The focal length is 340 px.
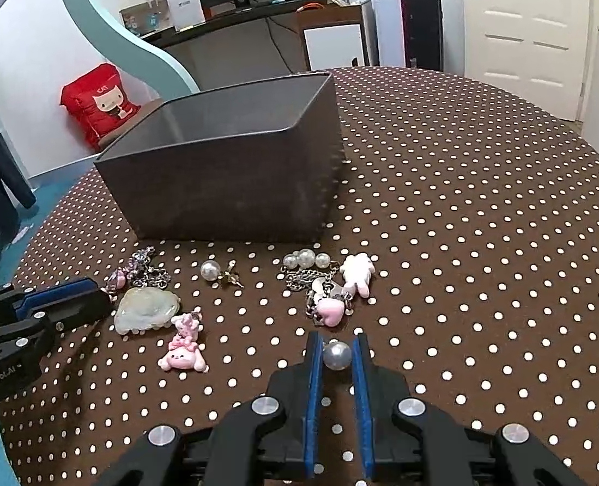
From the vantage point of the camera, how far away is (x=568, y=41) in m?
1.25

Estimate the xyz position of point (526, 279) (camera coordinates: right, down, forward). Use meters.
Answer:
(0.110, 0.017, 0.136)

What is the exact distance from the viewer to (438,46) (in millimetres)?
1354

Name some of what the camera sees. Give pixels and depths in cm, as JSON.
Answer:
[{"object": "pink heart-shaped charm", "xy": [328, 310], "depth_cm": 14.0}, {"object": "round white pearl bead", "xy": [337, 354], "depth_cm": 12.0}]

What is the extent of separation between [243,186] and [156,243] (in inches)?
3.71

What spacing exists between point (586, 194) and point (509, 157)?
6.6 cm

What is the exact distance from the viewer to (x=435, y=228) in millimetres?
175

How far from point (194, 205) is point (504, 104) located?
312 mm

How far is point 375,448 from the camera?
6.0cm

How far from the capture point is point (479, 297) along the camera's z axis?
0.14 meters

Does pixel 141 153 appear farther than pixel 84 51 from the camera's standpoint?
No

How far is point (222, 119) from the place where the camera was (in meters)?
0.25

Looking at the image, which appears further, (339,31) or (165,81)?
(339,31)

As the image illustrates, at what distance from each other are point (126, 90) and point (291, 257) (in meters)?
2.09

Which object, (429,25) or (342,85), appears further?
(429,25)

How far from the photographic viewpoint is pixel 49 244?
0.887 ft

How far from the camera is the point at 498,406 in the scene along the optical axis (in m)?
0.10

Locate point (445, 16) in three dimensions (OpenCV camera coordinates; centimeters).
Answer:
(82.6, -138.3, 154.1)
